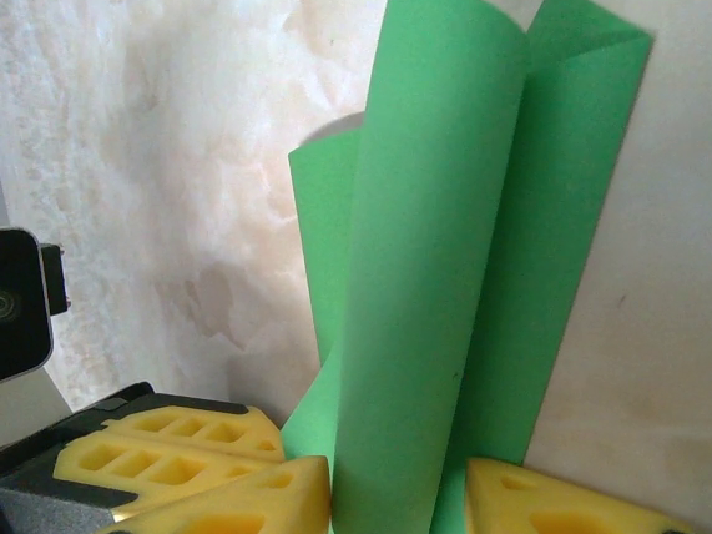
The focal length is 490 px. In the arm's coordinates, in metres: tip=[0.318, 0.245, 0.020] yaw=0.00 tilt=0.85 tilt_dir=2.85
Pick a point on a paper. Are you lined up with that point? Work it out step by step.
Paper: pixel (408, 235)
Spot straight below the gripper: (402, 481)
Error right in the picture ~ 0.011 m
Error up in the picture ~ 0.049 m
Picture right, in the arm's axes = (cos(yaw), sin(yaw)) = (cos(0.00), sin(0.00)) = (1.000, 0.000)
Picture up, in the arm's axes = (-sin(yaw), cos(yaw)) = (0.000, 1.000)
Move = error right * picture right + error up * picture up = 0.011 * (1.000, 0.000) + 0.049 * (0.000, 1.000) = (0.011, 0.049) m
Goal = tip + move = (0.318, 0.245) + (0.011, 0.049) = (0.329, 0.294) m
Length of the move = sqrt(0.011**2 + 0.049**2) = 0.050 m
Lined up (within 0.02 m)? 0.050 >= 0.02, so no
